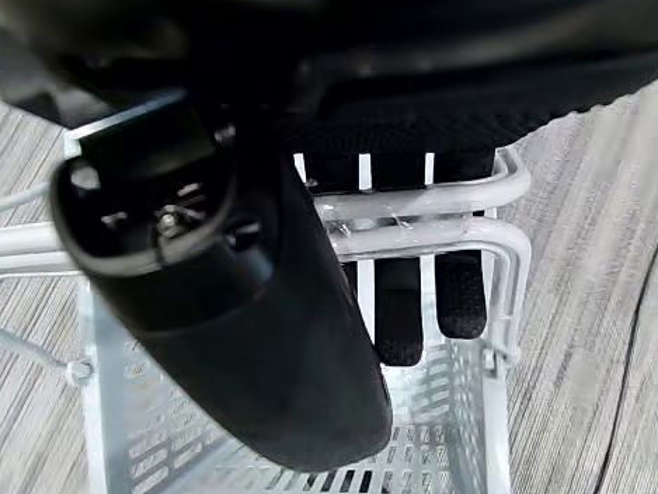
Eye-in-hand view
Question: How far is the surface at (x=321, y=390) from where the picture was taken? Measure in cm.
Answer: 7.0 centimetres.

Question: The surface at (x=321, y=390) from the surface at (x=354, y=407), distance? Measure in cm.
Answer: 1.1 centimetres.

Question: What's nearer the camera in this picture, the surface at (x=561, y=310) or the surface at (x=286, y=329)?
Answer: The surface at (x=286, y=329).

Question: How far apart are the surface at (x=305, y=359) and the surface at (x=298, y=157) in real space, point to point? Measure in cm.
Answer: 6.0 centimetres.

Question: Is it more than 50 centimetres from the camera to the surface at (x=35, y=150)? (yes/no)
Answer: Yes.

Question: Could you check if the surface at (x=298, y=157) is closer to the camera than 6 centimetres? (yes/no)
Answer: No.

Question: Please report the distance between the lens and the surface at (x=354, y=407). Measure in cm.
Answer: 7.8 centimetres.

